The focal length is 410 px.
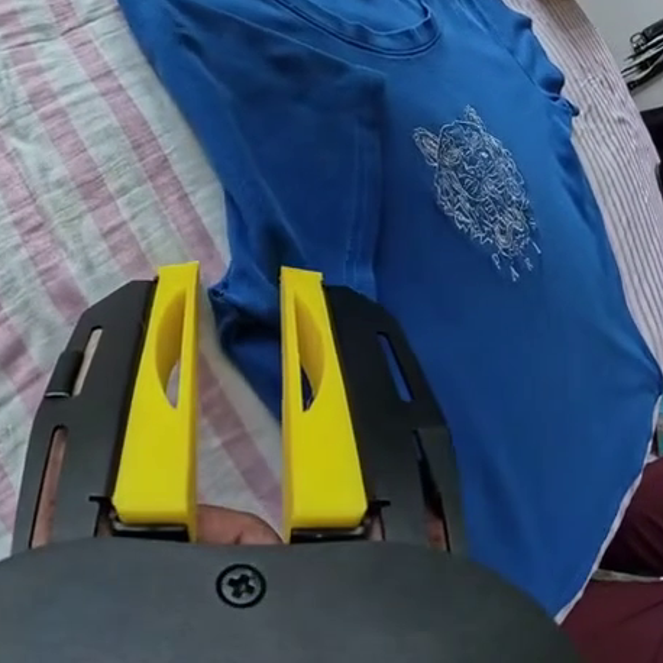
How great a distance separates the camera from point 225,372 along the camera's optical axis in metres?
0.248

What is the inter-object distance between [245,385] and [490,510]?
11.41 inches

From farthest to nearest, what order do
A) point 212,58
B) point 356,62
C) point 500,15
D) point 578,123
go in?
point 578,123
point 500,15
point 356,62
point 212,58

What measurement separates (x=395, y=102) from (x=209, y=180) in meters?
0.203

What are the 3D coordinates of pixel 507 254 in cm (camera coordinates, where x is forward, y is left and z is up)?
(40.2, -18.3, 7.3)

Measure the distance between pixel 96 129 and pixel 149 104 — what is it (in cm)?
4.3

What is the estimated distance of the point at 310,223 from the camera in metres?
0.276

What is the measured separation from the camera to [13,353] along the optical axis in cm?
17.5

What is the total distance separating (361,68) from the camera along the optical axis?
0.319m

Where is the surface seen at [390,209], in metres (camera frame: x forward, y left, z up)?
(0.319, -0.050, 0.096)

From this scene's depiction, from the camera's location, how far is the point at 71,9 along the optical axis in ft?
0.646

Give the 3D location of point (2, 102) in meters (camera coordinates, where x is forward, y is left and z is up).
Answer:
(0.170, 0.204, 0.144)

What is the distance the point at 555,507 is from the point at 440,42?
0.561 meters

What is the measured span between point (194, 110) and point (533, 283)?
379 millimetres

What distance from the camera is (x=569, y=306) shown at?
47.7 centimetres

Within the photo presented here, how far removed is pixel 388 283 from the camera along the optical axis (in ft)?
1.028

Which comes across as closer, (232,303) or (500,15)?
(232,303)

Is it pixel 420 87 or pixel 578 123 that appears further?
pixel 578 123

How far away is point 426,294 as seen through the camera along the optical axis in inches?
13.09

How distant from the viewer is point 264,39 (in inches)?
10.42

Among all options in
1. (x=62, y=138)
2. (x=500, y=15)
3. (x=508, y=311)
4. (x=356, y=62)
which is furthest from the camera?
(x=500, y=15)

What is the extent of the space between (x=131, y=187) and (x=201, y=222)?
52 mm

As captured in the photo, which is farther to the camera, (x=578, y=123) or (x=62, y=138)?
(x=578, y=123)
